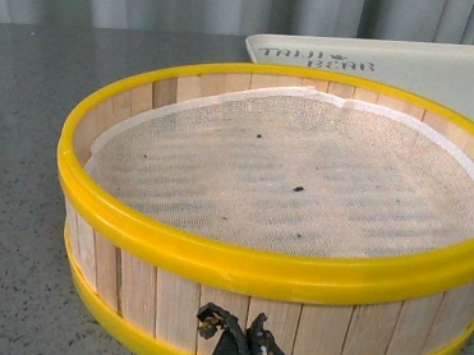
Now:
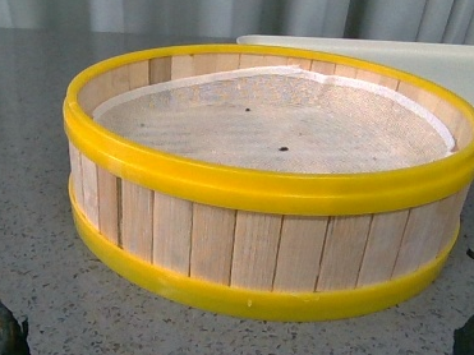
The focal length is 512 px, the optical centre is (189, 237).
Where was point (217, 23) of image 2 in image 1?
[225, 19]
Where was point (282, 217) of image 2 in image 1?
[302, 305]
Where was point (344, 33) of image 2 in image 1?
[359, 28]
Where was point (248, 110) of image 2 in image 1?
[259, 136]
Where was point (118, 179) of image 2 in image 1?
[117, 248]
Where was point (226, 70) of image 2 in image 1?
[236, 91]
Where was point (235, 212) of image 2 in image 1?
[249, 298]
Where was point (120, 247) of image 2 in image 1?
[120, 315]
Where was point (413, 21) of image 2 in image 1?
[432, 17]
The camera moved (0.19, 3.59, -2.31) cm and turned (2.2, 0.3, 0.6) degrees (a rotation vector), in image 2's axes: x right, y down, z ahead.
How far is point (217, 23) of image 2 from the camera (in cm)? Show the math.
Same point in image 1: (225, 19)
Lens distortion: small
Without the rotation = (225, 19) rotated by (-2.2, -0.3, -0.6) degrees = (220, 42)
Shift in y = 42 − 23 = 19 px
Pixels from centre = 42 − 237 = -195 px
Depth = (focal length × move down − pixels from centre × move ahead) ÷ shift = (512 × 3.59 − (-195) × (-2.31)) ÷ 19 = (1838.08 − 450.45) ÷ 19 = 1387.63 ÷ 19 = 73.0 cm
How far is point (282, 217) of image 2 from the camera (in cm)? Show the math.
Same point in image 1: (302, 305)
Lens distortion: small
Without the rotation = (302, 305) rotated by (-2.2, -0.3, -0.6) degrees = (301, 324)
Shift in y = 324 − 217 = 107 px
Pixels from centre = 324 − 237 = 87 px
Depth = (focal length × move down − pixels from centre × move ahead) ÷ shift = (512 × 3.59 − 87 × (-2.31)) ÷ 107 = (1838.08 − (-200.97)) ÷ 107 = 2039.05 ÷ 107 = 19.1 cm
